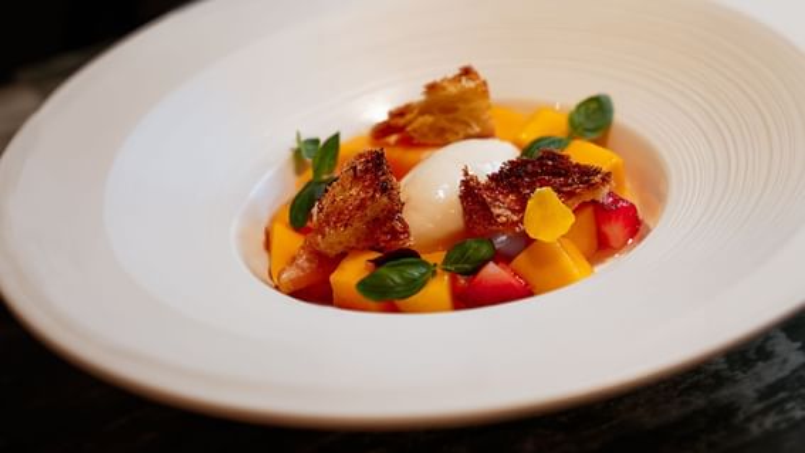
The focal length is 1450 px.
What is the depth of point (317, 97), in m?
0.51
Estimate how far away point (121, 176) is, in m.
0.45
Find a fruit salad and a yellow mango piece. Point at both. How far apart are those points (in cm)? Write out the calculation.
Fruit salad: pixel (453, 206), depth: about 44.6 cm
Yellow mango piece: pixel (551, 264), depth: about 40.9 cm
Offset across the image: about 3.1 cm
Depth offset = 44.6 - 40.9 = 3.7 cm
Straight-line distance = sqrt(offset across the image^2 + depth offset^2) = sqrt(3.1^2 + 3.7^2) = 4.8 cm
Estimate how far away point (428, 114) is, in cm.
48.0
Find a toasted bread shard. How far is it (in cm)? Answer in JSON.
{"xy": [520, 186], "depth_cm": 42.4}
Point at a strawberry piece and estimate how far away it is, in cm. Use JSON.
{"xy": [491, 286], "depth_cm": 40.8}
